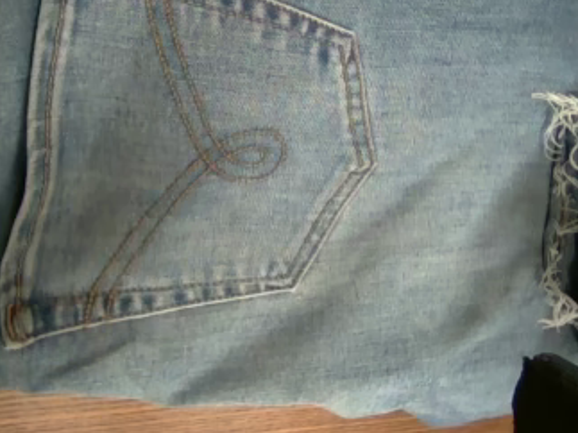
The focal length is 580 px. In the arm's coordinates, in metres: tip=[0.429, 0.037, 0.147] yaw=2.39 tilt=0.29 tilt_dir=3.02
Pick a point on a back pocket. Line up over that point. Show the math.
Back pocket: pixel (183, 151)
Going straight down, the gripper lands at: (158, 158)
Offset right in the picture ≈ 0.009 m
Offset up in the picture ≈ 0.002 m
Picture right, in the arm's axes = (cos(yaw), sin(yaw)) = (cos(2.39), sin(2.39)) = (-0.731, 0.683)
Picture up, in the arm's axes = (-sin(yaw), cos(yaw)) = (-0.683, -0.731)
Move = offset right × picture right + offset up × picture up = 0.009 × (-0.731, 0.683) + 0.002 × (-0.683, -0.731) = (-0.008, 0.005) m
Goal = tip + move = (0.429, 0.037) + (-0.008, 0.005) = (0.421, 0.042) m
Length of the move = √((-0.008)² + 0.005²) = 0.009 m
Already lined up (within 0.02 m)? 0.009 < 0.02, so yes
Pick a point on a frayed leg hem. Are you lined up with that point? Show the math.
Frayed leg hem: pixel (577, 212)
Going straight down, the gripper lands at: (158, 158)
Offset right in the picture ≈ 0.210 m
Offset up in the picture ≈ -0.042 m
Picture right, in the arm's axes = (cos(yaw), sin(yaw)) = (cos(2.39), sin(2.39)) = (-0.731, 0.683)
Picture up, in the arm's axes = (-sin(yaw), cos(yaw)) = (-0.683, -0.731)
Move = offset right × picture right + offset up × picture up = 0.210 × (-0.731, 0.683) + (-0.042) × (-0.683, -0.731) = (-0.125, 0.174) m
Goal = tip + move = (0.429, 0.037) + (-0.125, 0.174) = (0.304, 0.211) m
Length of the move = √((-0.125)² + 0.174²) = 0.214 m
Lined up (within 0.02 m)? 0.214 ≥ 0.02, so no
